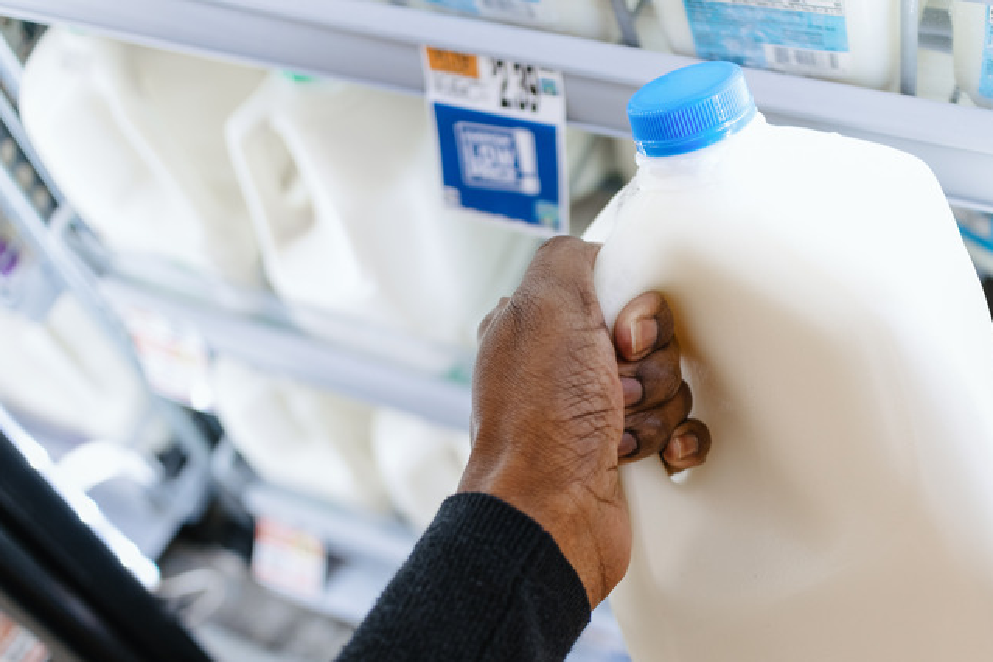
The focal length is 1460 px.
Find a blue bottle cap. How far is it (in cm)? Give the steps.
Pixel: (690, 109)
Opposite edges: (633, 129), (748, 89)
Size in the image = sqrt((748 - 633)**2 + (129 - 89)**2) = 122 px
True size ~ 4.2 cm
Depth = focal length * true size / size in the image = 1460 * 4.2 / 122 = 50.3 cm
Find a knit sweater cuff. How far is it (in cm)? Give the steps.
Pixel: (516, 549)
Opposite edges: (448, 498), (589, 606)
Size in the image = sqrt((589 - 448)**2 + (606 - 498)**2) = 178 px
True size ~ 6.4 cm
Depth = focal length * true size / size in the image = 1460 * 6.4 / 178 = 52.5 cm
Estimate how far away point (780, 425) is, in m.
0.534
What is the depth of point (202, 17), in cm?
65.5
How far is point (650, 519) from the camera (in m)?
0.580
